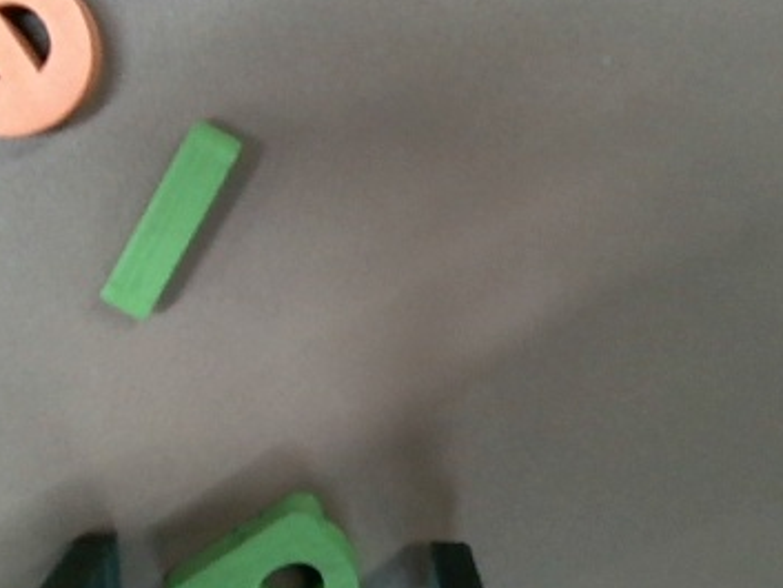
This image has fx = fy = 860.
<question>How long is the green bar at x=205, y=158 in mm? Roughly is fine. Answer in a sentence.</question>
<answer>The length of the green bar at x=205, y=158 is about 32 millimeters.</answer>
